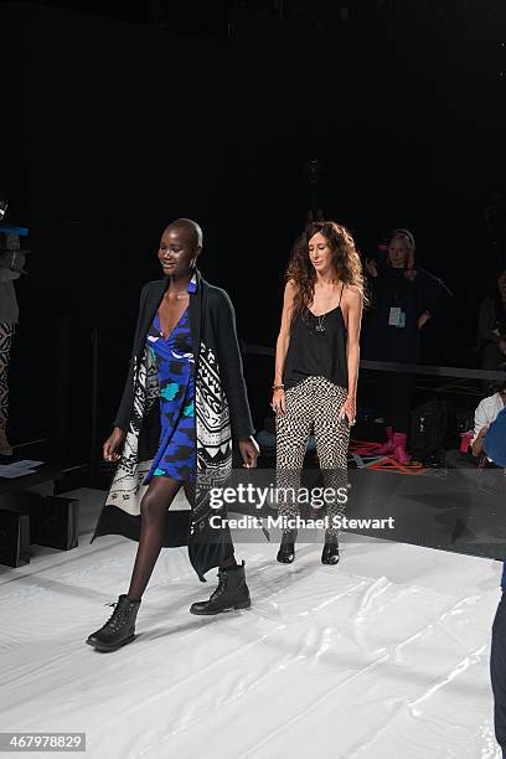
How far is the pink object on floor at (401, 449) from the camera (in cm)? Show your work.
Endpoints: (398, 432), (403, 465)
Actual size ≈ 19.8 cm
Apparent size = √((403 - 398)² + (465 - 432)²) = 33 px
Focal length ≈ 1140 px
Distance from the camera = focal length × actual size / apparent size = 1140 × 19.8 / 33 = 684.0 cm
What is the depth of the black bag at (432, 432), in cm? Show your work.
Endpoints: (435, 398), (435, 465)
Actual size ≈ 40.0 cm
Apparent size = 465 - 398 = 67 px
Distance from the camera = focal length × actual size / apparent size = 1140 × 40.0 / 67 = 680.6 cm
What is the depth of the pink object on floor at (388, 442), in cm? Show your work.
Endpoints: (386, 427), (385, 456)
Actual size ≈ 17.8 cm
Apparent size = √((386 - 385)² + (456 - 427)²) = 29 px
Distance from the camera = focal length × actual size / apparent size = 1140 × 17.8 / 29 = 699.7 cm
